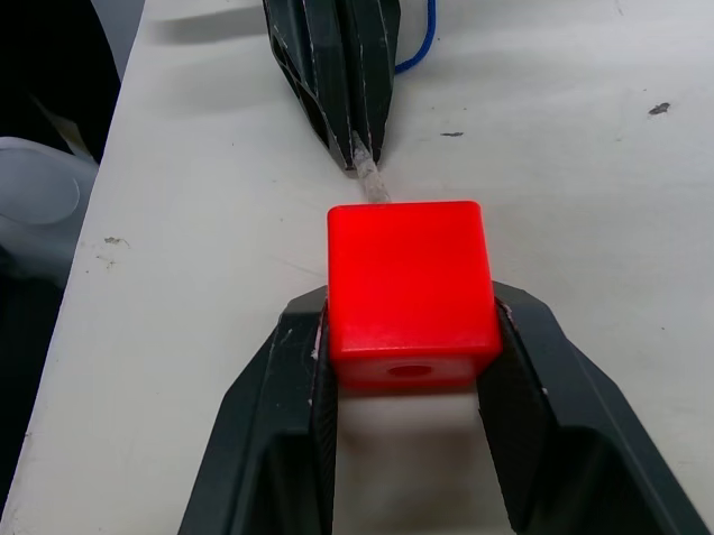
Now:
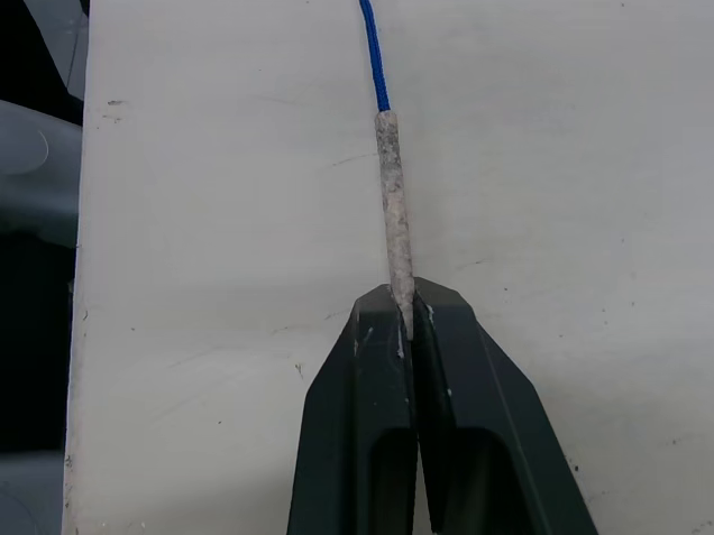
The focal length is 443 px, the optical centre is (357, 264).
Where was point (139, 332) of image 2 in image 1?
out of view
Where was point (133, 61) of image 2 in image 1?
[142, 189]
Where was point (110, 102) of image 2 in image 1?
[108, 239]
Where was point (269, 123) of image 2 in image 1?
[276, 299]
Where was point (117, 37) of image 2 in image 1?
[132, 157]
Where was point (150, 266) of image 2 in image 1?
[105, 476]
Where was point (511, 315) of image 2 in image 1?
out of view
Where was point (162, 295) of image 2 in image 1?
[110, 522]
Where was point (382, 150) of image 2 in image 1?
hidden
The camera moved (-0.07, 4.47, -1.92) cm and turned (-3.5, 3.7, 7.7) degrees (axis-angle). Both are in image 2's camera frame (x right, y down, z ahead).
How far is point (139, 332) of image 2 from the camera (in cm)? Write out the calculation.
Match in image 1: out of view, so can't triangulate
Depth by eye ≈ 10.2 cm
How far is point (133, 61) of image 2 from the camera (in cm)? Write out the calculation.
Match in image 1: (142, 189)
Lens distortion: small
Without the rotation = (142, 189) rotated by (3.5, -3.7, -7.7) degrees = (93, 191)
Disparity in y = 191 - 61 = 130 px
Pixels from centre = 191 - 264 = -73 px
Depth = (focal length × move down - pixels from centre × move ahead) / disparity = (443 × 4.47 - (-73) × (-1.92)) / 130 = (1980.21 - 140.16) / 130 = 1840.05 / 130 = 14.2 cm
